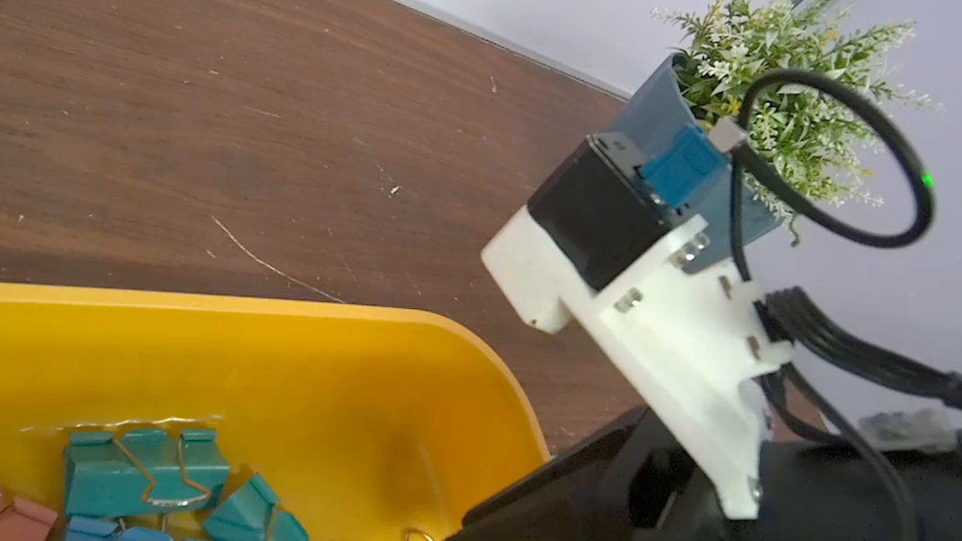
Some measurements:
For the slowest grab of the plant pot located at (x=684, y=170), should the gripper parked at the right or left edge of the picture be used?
Left
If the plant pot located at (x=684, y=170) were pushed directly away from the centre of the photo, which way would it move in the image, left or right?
Right
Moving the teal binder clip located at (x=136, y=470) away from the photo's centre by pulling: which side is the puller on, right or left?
Left
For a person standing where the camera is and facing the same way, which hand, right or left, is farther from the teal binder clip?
Right
